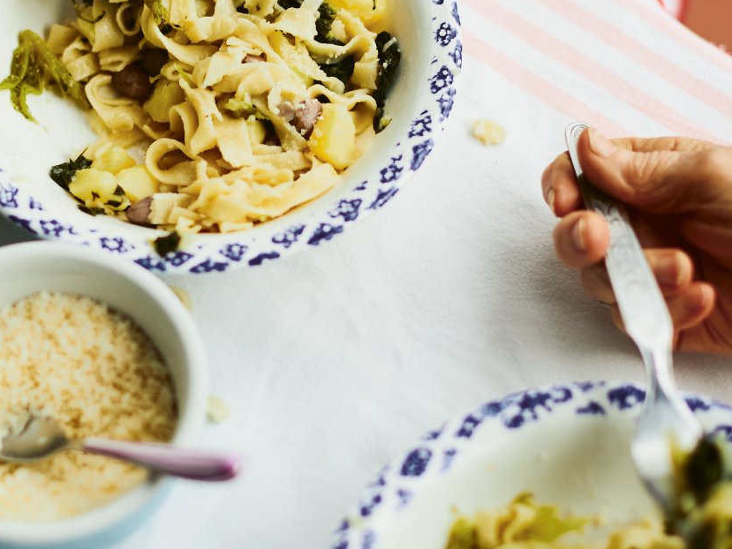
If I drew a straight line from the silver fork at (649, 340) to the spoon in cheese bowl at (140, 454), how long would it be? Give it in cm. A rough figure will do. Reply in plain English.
As the crow flies, the silver fork at (649, 340) to the spoon in cheese bowl at (140, 454) is 19 centimeters.
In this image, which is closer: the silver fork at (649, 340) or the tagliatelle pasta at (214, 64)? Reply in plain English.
Between the silver fork at (649, 340) and the tagliatelle pasta at (214, 64), the one that comes first in depth is the silver fork.
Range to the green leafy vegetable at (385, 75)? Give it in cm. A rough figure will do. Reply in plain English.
The depth of the green leafy vegetable at (385, 75) is 66 centimeters.
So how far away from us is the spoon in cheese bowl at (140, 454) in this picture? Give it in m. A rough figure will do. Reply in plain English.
From the viewpoint of this photo, the spoon in cheese bowl at (140, 454) is 0.51 meters away.
